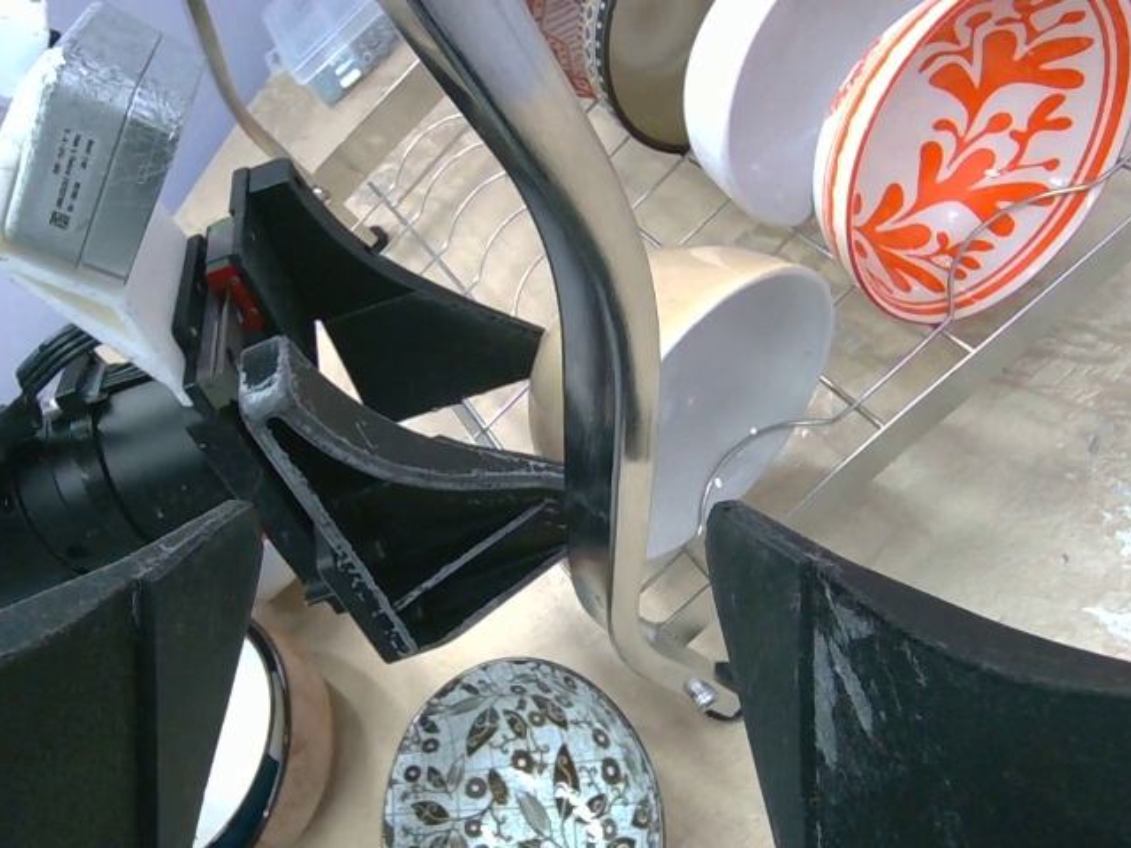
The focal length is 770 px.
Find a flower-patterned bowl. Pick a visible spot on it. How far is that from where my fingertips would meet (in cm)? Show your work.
Where the fingertips would meet: pixel (483, 515), depth ≈ 15.0 cm
Flower-patterned bowl: pixel (522, 764), depth ≈ 31.2 cm
Forward = object depth - fingertip depth = 31.2 - 15.0 = 16.2 cm
Right of the fingertips ≈ 1.4 cm
Down from the fingertips ≈ 11.8 cm
Distance = sqrt(forward^2 + right^2 + down^2) = sqrt(16.2^2 + 1.4^2 + 11.8^2) = 20.1 cm
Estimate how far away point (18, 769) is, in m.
0.073
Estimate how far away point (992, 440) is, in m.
0.296
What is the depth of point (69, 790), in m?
0.082
